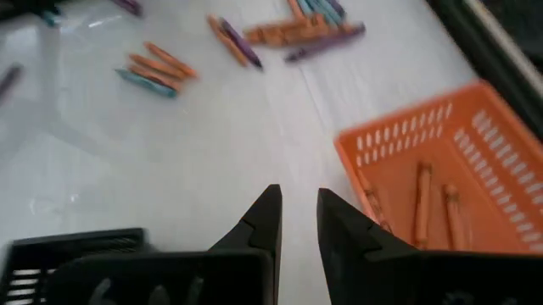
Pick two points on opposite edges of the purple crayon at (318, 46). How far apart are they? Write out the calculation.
Actual size: about 9.1 cm
Endpoints: (284, 60), (365, 28)
Size in the image = sqrt((365 - 284)^2 + (60 - 28)^2) = 87 px
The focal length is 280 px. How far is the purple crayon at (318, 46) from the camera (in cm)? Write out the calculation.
Depth = focal length * actual size / size in the image = 280 * 9.1 / 87 = 29.3 cm
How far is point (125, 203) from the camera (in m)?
0.263
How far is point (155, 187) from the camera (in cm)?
26.5
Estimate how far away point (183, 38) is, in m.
0.336
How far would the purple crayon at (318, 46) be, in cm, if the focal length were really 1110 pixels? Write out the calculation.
Depth = focal length * actual size / size in the image = 1110 * 9.1 / 87 = 116.1 cm
